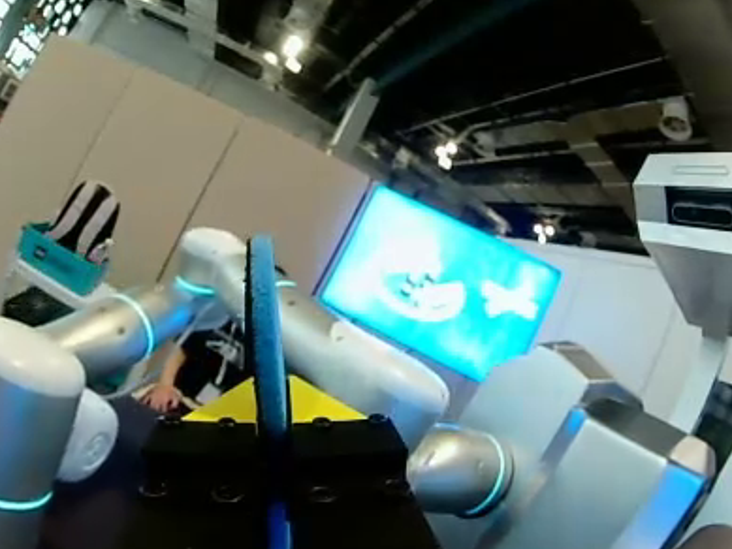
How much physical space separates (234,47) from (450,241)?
671.8cm

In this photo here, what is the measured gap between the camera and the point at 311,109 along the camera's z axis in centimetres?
740.1

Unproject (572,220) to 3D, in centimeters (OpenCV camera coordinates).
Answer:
(421.7, -91.6, 720.0)

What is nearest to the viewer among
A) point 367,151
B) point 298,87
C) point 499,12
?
point 499,12

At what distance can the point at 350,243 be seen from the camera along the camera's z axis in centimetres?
199.0

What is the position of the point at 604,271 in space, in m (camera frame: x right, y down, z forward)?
(1.846, 0.039, 2.654)

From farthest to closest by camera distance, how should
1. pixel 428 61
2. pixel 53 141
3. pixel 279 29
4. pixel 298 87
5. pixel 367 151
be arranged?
pixel 367 151, pixel 298 87, pixel 279 29, pixel 428 61, pixel 53 141

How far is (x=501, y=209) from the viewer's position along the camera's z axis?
796.0cm

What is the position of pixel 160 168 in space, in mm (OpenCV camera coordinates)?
(-1133, -585, 1948)

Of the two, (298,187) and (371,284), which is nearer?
(371,284)

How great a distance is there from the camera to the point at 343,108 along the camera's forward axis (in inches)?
291.64

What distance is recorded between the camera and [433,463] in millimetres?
418

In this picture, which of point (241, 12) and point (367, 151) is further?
point (367, 151)

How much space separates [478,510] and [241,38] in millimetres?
8201

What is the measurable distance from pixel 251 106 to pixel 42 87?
5.779 meters

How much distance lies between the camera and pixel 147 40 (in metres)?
6.157

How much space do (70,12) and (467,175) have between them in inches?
347.99

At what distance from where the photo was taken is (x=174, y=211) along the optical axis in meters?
1.982

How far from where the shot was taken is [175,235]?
199.3 centimetres

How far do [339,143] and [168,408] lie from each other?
20.177ft

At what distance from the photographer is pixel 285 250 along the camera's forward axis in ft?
6.959

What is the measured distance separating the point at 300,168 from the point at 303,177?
0.186 ft
